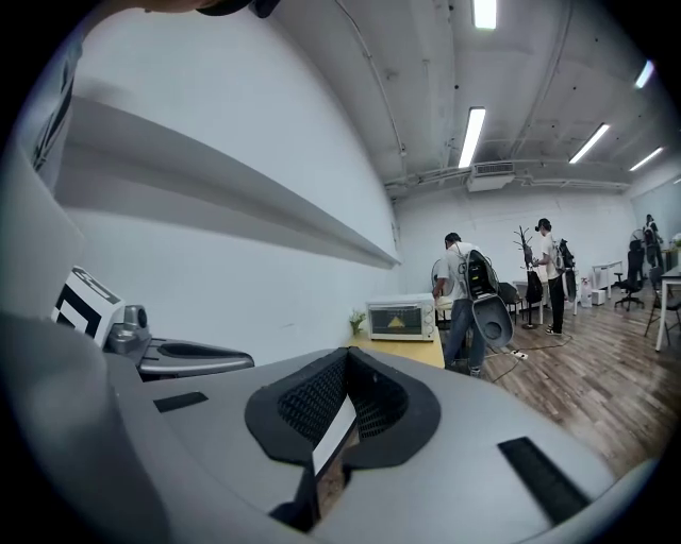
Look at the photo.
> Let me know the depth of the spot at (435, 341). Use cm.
84.5 centimeters
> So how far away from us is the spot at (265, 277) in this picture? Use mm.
579 millimeters
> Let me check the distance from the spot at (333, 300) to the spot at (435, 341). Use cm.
68.2 centimeters
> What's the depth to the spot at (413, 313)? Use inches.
36.1 inches
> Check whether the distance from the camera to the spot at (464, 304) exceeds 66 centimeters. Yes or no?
yes
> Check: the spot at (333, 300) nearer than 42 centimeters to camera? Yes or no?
no
